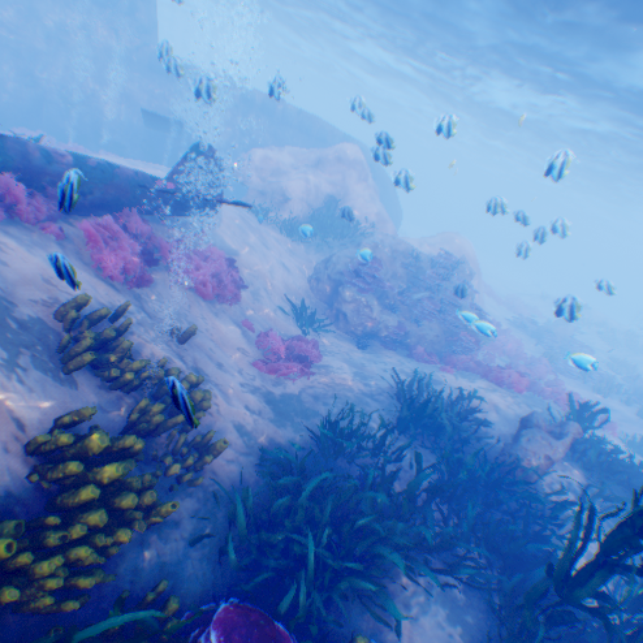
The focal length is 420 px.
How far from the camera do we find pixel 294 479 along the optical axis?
6995 millimetres

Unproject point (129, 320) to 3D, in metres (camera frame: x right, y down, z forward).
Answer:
(-3.16, 0.01, 6.67)

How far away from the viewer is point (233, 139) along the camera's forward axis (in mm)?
25491

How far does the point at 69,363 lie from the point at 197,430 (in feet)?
8.03

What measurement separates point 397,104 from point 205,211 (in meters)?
49.0

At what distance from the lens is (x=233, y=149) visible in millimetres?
25561

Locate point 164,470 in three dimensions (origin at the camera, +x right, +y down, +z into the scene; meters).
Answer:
(-2.32, 2.21, 5.87)

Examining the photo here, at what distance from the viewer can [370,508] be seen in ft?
22.2

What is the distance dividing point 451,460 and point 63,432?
23.5 feet

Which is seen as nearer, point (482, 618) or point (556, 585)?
point (556, 585)

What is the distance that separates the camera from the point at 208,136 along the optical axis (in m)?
24.9

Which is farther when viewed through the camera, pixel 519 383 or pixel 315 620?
pixel 519 383

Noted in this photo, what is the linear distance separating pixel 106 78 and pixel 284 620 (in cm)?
2609

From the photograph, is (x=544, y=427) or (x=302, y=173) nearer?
(x=544, y=427)

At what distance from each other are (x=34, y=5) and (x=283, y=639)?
2852 cm

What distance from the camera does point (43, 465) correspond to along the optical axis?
4244mm

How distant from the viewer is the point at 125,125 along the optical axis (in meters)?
23.0

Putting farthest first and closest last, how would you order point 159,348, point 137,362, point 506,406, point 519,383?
1. point 519,383
2. point 506,406
3. point 159,348
4. point 137,362

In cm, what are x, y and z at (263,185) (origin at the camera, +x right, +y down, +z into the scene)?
(-286, -648, 2054)

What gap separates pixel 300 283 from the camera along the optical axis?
54.8ft

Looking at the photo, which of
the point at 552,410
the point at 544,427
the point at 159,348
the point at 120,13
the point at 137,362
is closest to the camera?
the point at 137,362

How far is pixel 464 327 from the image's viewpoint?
17.9 meters

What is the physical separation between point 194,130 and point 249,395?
20626 millimetres
